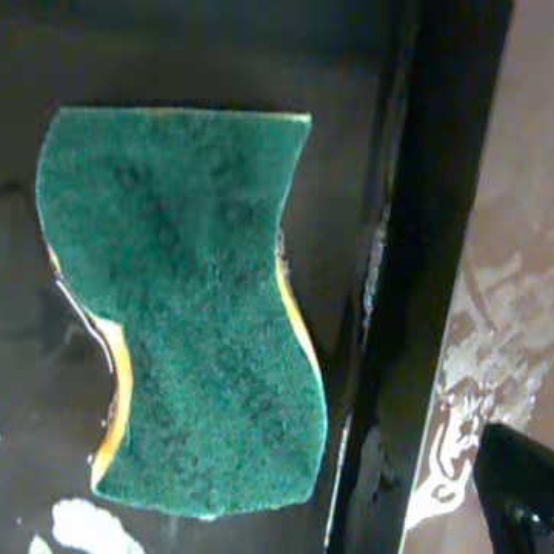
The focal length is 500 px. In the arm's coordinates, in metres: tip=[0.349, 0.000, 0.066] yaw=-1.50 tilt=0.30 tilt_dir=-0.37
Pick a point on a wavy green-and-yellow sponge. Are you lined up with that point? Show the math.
Wavy green-and-yellow sponge: pixel (186, 308)
Spot straight below the gripper: (210, 371)
Error right in the image ≈ -0.007 m
Error up in the image ≈ 0.019 m
Image right, in the arm's axes = (cos(yaw), sin(yaw)) = (cos(-1.50), sin(-1.50)) = (0.071, -0.997)
Image up, in the arm's axes = (-sin(yaw), cos(yaw)) = (0.997, 0.071)
Move = error right × image right + error up × image up = -0.007 × (0.071, -0.997) + 0.019 × (0.997, 0.071) = (0.018, 0.008) m
Target = tip + move = (0.349, 0.000) + (0.018, 0.008) = (0.367, 0.008) m
Length of the move = √(0.018² + 0.008²) = 0.01970 m
Lined up (within 0.02 m)? 0.01970 < 0.02, so yes
